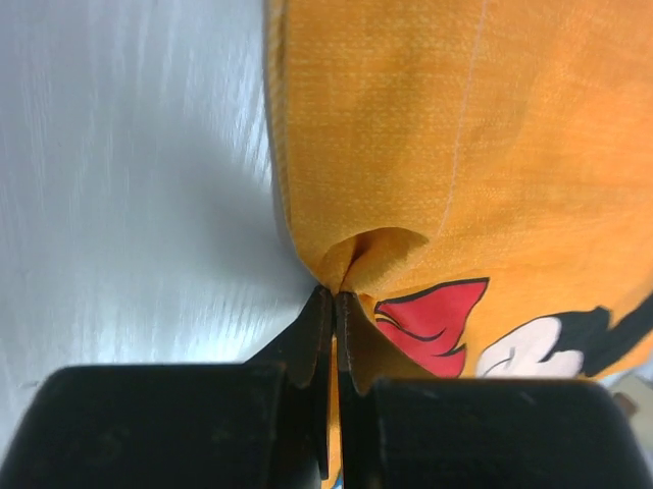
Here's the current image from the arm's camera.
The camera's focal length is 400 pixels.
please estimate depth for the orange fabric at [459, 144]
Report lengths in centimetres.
13.3 centimetres, roughly.
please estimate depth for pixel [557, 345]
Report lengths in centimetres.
29.6 centimetres, roughly.
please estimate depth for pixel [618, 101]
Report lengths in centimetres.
16.5 centimetres, roughly.
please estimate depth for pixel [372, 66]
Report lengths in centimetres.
10.4 centimetres, roughly.
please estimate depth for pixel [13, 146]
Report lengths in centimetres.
7.9 centimetres, roughly.
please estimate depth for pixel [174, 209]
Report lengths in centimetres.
10.2 centimetres, roughly.
